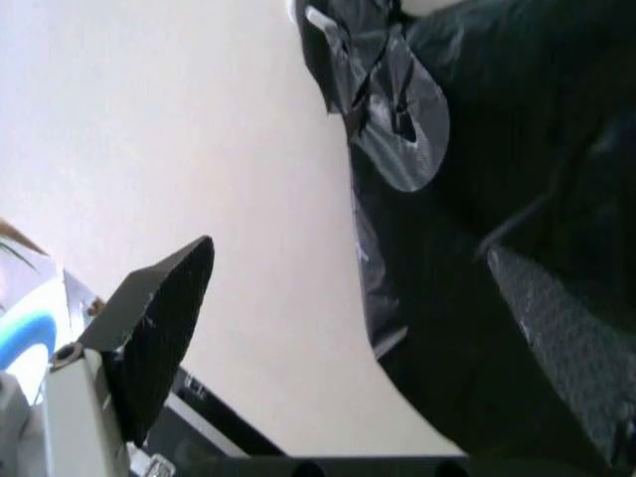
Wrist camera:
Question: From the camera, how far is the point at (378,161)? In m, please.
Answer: 0.220

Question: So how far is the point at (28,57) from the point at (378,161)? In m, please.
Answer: 0.440

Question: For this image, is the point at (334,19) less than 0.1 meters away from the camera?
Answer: No

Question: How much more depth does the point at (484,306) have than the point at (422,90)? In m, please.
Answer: 0.064

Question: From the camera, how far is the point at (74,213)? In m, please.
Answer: 0.518

